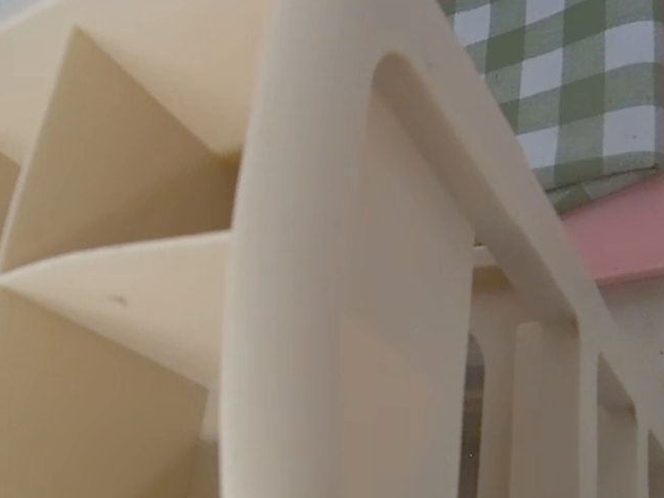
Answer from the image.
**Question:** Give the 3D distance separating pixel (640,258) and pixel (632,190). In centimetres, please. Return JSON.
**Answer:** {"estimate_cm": 3.6}

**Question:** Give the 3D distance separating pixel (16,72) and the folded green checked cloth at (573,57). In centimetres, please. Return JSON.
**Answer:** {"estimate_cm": 31.9}

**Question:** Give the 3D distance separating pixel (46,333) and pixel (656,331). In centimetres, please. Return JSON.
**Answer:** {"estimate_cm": 28.2}

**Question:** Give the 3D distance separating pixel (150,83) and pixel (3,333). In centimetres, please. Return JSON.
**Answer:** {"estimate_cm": 5.1}

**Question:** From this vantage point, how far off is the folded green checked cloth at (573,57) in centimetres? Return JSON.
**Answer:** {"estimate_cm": 38.7}

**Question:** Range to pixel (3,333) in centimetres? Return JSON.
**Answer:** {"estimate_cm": 12.1}

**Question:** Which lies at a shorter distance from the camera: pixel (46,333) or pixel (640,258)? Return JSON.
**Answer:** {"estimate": "pixel (46,333)"}

